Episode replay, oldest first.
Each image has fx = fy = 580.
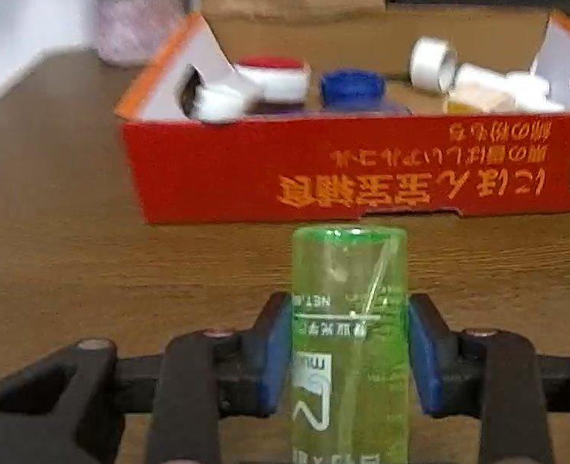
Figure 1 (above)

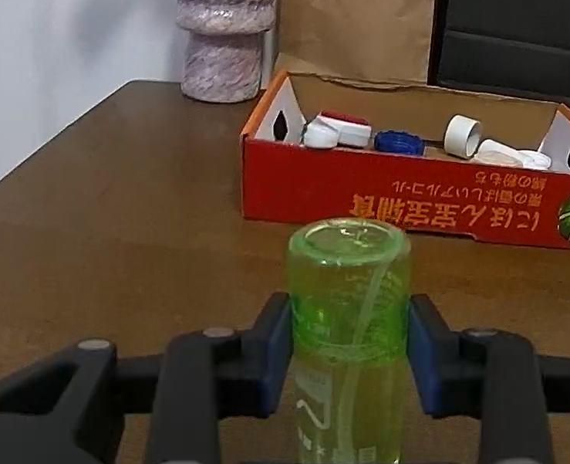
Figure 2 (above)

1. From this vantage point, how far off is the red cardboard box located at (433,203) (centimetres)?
44.5 cm
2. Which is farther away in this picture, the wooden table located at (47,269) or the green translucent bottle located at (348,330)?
The wooden table
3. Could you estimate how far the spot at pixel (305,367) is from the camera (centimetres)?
14.6 cm
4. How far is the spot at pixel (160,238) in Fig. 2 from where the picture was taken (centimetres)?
44.4 cm
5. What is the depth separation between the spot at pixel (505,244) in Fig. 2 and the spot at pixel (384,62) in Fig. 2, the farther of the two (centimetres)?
26.4 cm
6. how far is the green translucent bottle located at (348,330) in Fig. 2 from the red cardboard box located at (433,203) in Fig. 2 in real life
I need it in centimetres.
32.6 cm
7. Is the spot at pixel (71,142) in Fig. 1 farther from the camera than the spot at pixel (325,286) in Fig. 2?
Yes
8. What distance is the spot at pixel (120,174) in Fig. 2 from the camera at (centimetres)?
53.5 cm
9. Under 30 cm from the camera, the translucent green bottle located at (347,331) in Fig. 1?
Yes
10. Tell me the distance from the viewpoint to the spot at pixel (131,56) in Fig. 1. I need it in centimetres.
59.9 cm
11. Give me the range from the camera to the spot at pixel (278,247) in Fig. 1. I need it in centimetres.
32.5 cm
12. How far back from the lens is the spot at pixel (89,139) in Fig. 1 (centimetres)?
45.8 cm
